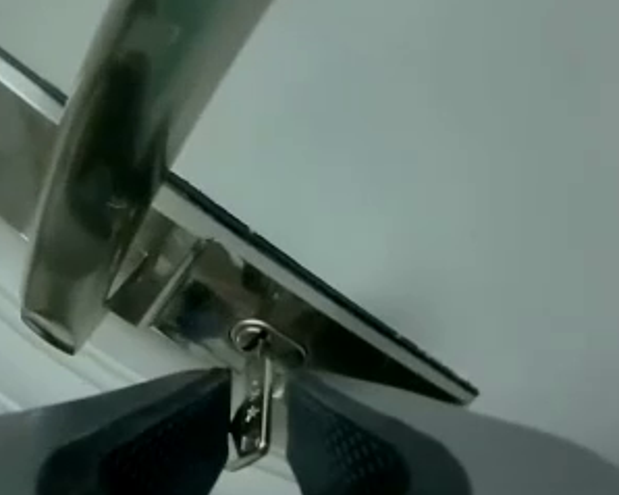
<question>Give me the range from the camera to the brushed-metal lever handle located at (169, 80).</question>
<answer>about 3.8 centimeters</answer>
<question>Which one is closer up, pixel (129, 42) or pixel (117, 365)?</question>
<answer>pixel (129, 42)</answer>
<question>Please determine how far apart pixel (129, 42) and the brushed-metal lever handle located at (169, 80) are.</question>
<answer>about 0.8 centimeters</answer>
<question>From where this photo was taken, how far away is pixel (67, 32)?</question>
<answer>about 7.7 centimeters</answer>
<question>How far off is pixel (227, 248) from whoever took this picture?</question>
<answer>about 10.8 centimeters</answer>
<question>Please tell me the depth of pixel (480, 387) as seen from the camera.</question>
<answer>about 17.2 centimeters</answer>
